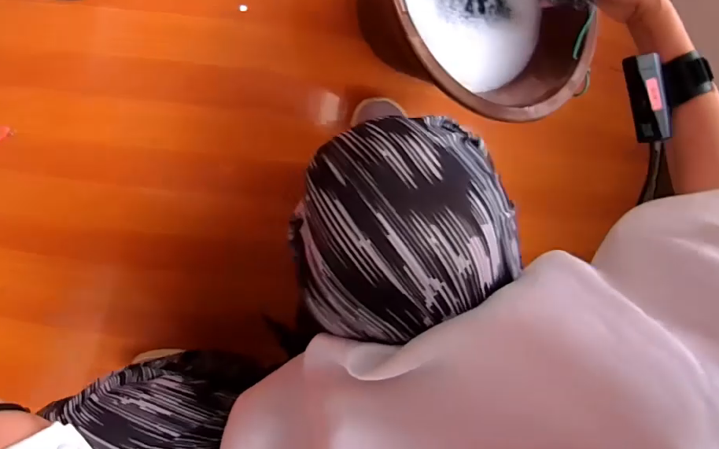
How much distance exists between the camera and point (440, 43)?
50.4cm

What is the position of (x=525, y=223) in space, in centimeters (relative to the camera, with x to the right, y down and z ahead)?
(25.8, 0.7, 72.1)

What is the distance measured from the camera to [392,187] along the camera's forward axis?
0.236m

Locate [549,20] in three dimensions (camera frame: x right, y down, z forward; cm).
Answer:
(24.8, -23.2, 53.1)

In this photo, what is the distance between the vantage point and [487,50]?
0.523 meters

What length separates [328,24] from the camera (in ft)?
1.932

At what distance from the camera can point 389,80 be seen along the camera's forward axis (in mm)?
646

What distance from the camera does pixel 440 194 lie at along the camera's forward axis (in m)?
0.237

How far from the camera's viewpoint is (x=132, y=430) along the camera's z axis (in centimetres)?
28.4

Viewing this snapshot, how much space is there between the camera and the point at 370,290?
0.800ft

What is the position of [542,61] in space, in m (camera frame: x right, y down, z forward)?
(0.224, -0.176, 0.523)

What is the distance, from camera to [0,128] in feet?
1.547
